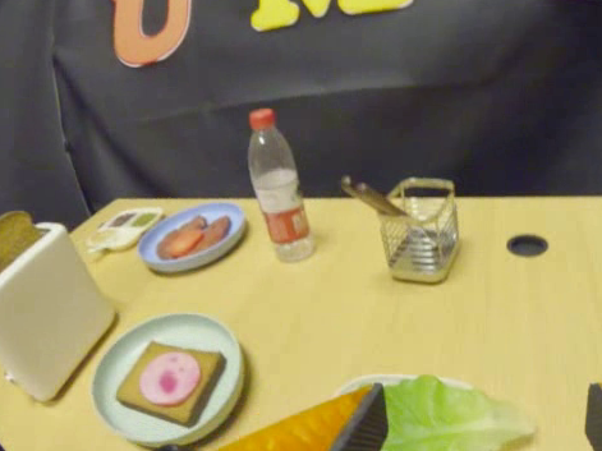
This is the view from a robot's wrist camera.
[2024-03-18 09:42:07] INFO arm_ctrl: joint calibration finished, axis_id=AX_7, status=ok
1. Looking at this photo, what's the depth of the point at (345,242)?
Approximately 64.1 cm.
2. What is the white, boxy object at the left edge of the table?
A toaster
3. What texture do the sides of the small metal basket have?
The sides are an open wire mesh.
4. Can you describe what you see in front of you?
I see a light wooden table set with food and kitchen items, including plates, a bottle, a small wire basket and a toaster. A dark cloth hangs behind the table with colourful letters on it. Part of my gripper shows at the bottom of the view.
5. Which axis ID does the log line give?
AX_7
